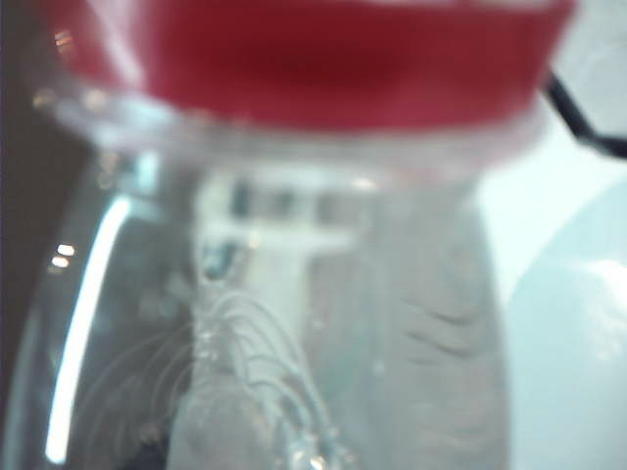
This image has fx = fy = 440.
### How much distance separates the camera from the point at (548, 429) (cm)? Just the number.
19.0

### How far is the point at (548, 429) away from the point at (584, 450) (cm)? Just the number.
1.7

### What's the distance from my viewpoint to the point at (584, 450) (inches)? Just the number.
6.9

